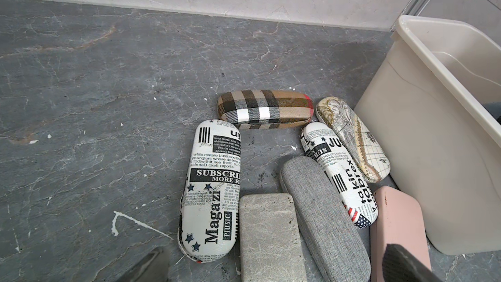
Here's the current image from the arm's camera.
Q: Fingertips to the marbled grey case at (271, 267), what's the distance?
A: around 6.3 in
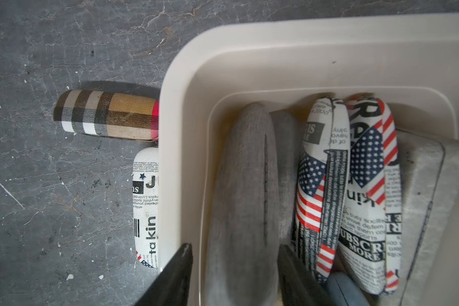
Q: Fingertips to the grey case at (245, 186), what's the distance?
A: around 1.5 in
